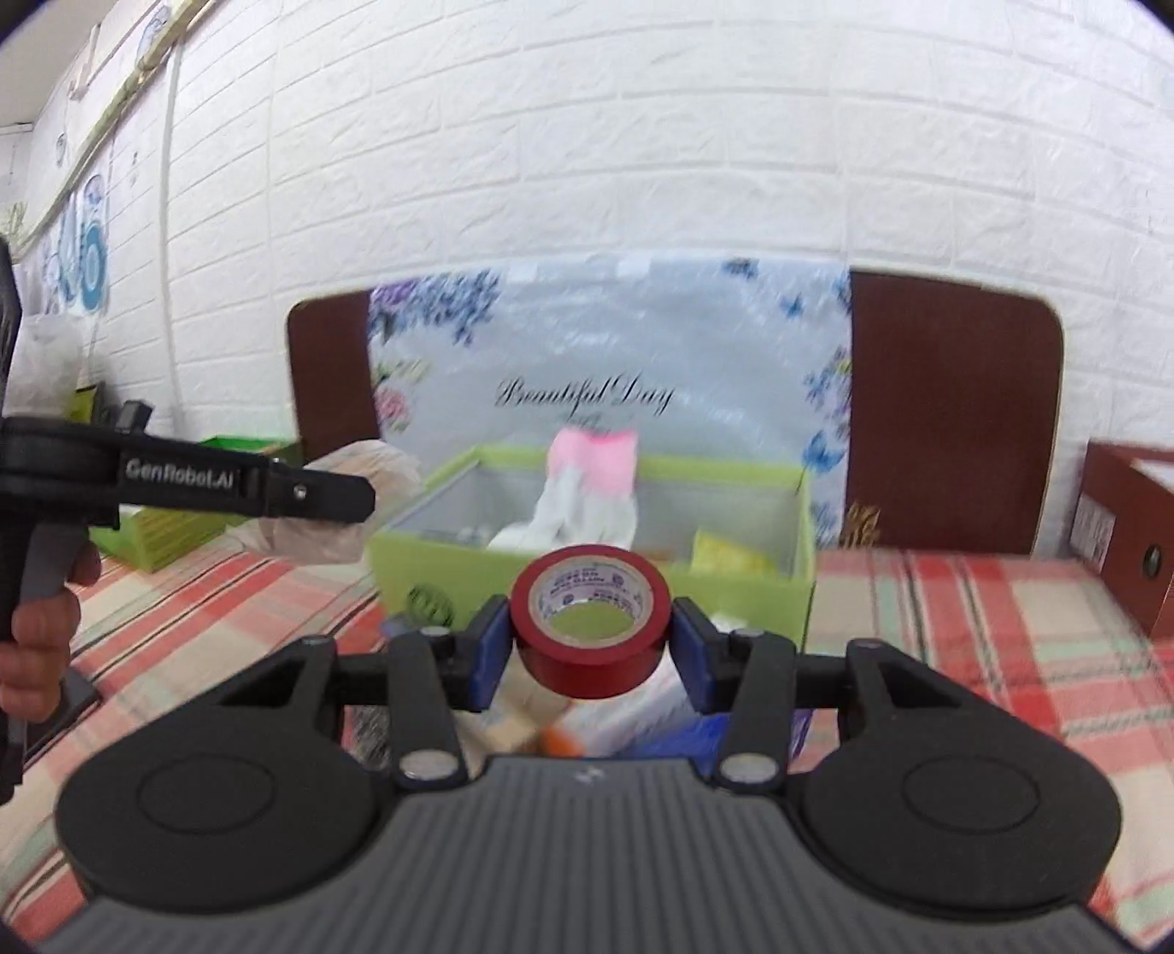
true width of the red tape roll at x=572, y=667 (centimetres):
3.7
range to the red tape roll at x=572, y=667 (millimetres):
118
